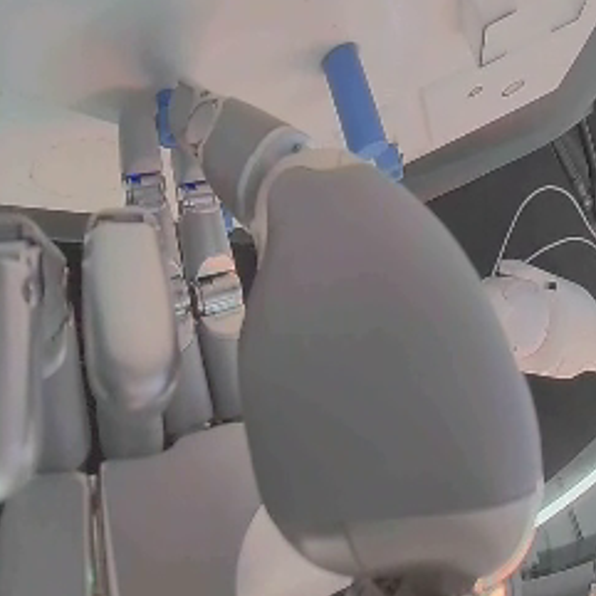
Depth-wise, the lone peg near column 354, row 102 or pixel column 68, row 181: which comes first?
the lone peg near column 354, row 102
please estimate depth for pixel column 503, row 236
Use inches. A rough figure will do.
27 inches
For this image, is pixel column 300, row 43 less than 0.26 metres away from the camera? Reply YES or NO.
YES
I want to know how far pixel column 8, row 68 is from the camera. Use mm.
80 millimetres
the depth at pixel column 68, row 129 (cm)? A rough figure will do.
13 centimetres
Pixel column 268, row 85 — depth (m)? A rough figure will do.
0.15 metres
